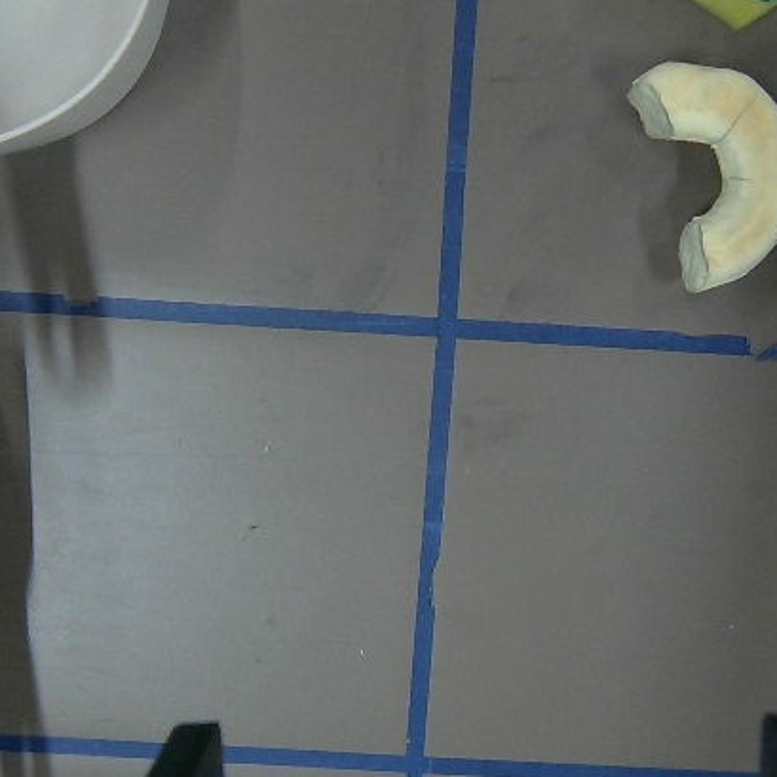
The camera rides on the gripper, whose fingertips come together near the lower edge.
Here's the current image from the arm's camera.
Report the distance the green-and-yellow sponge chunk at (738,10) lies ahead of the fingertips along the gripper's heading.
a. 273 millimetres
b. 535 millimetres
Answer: a
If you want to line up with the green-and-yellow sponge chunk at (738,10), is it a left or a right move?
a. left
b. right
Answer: b
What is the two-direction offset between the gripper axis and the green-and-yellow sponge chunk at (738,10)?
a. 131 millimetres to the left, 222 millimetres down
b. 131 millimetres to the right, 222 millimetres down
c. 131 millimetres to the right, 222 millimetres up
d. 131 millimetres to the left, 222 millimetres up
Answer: c
